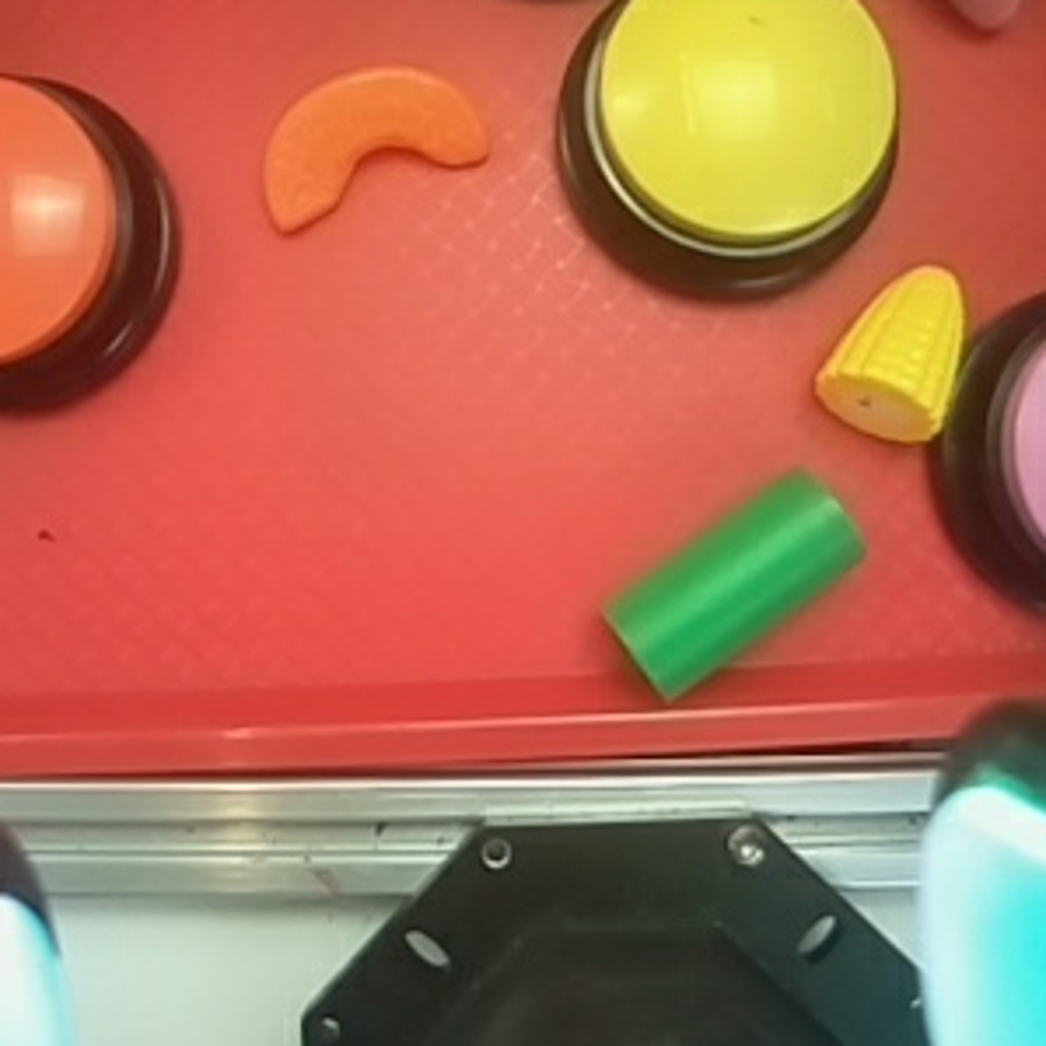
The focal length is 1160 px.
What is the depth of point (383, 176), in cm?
30.8
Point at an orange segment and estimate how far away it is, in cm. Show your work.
Pixel: (365, 110)
Opposite edges: (266, 172), (466, 98)
Span in pixels = √((466 − 266)² + (172 − 98)²) = 213 px
True span ≈ 5.5 cm
Distance = focal length × true span ÷ span in pixels = 1160 × 5.5 ÷ 213 = 30.0 cm
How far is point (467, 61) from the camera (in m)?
0.311
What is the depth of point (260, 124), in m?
0.308
